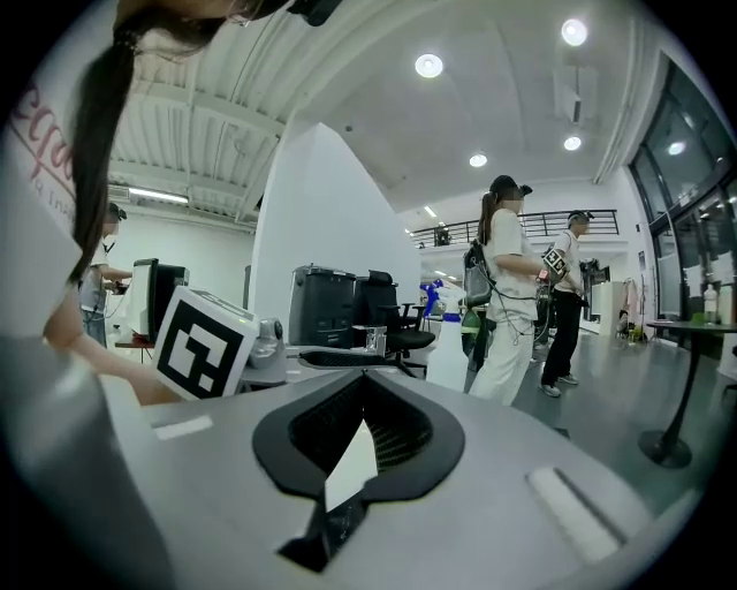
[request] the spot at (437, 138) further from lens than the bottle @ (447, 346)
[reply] Yep
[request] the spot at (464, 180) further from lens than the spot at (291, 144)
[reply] Yep
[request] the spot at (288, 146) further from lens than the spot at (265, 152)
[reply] Nope
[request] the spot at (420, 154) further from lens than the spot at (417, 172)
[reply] Nope
